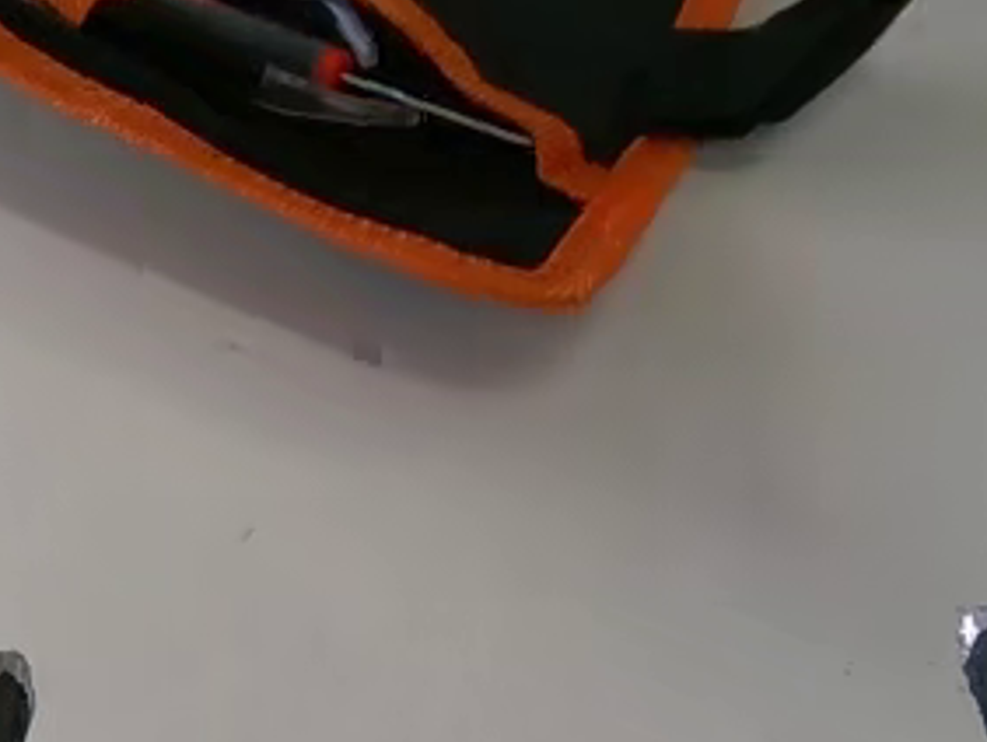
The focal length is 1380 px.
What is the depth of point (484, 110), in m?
0.217
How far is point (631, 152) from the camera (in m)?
0.222
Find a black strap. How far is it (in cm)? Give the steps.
Pixel: (736, 82)
Endpoints: (758, 27), (789, 116)
Span in the image = sqrt((789 - 758)**2 + (116 - 27)**2) = 94 px
Physical span ~ 1.6 cm
Depth = focal length * physical span / span in the image = 1380 * 1.6 / 94 = 23.5 cm
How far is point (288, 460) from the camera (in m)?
0.188
